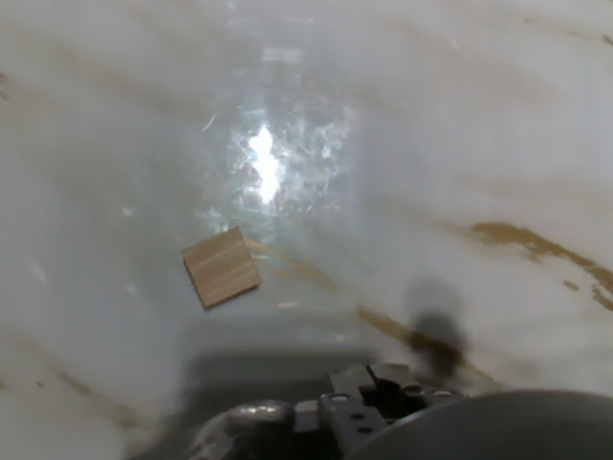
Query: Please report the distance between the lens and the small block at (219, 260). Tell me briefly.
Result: Along the camera's viewing axis, the small block at (219, 260) is 13.2 inches out.
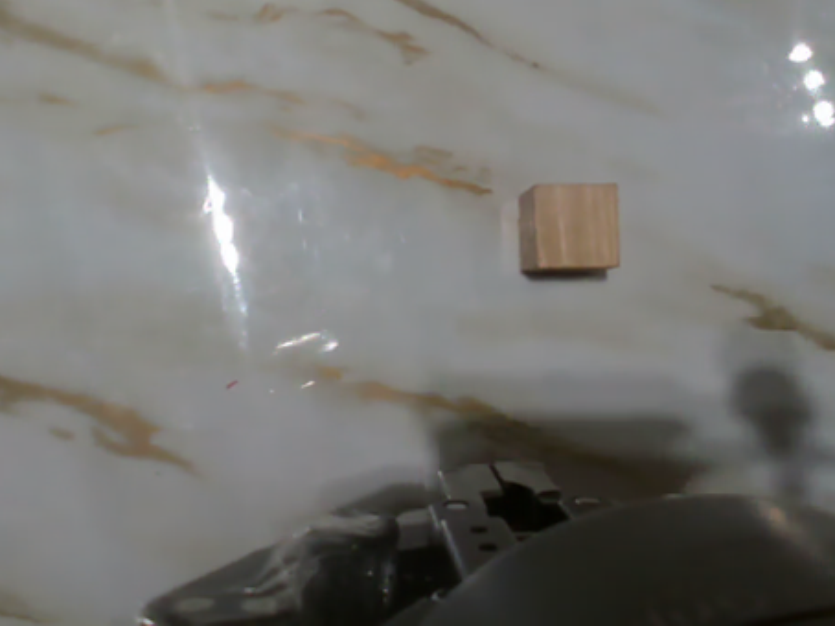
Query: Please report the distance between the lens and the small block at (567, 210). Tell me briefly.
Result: Along the camera's viewing axis, the small block at (567, 210) is 11.6 inches out.
